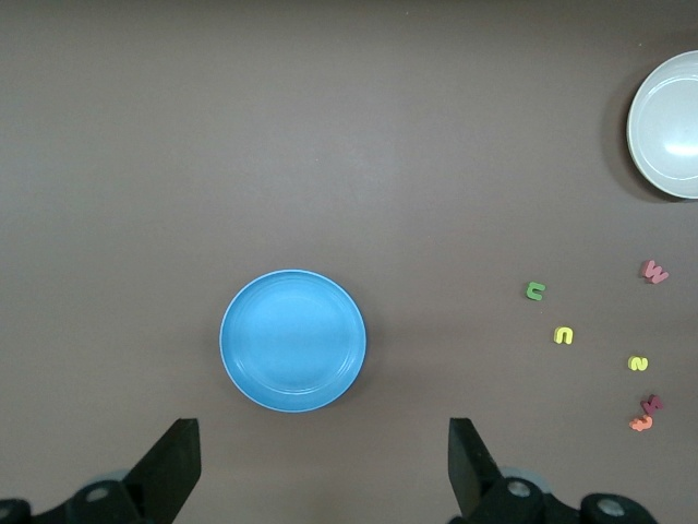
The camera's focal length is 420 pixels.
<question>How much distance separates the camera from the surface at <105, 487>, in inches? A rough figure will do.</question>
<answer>4 inches.</answer>
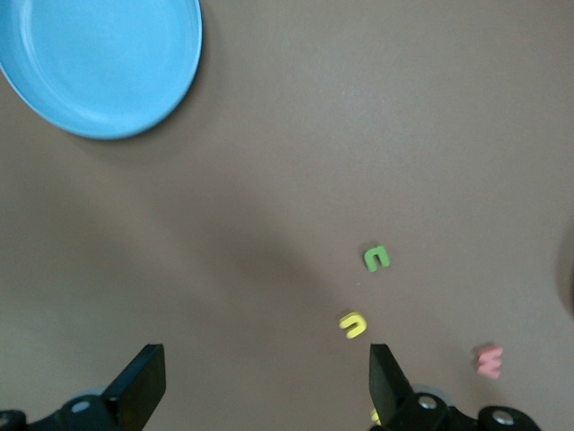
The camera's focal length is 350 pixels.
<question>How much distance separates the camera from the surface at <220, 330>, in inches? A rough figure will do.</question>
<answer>15 inches.</answer>
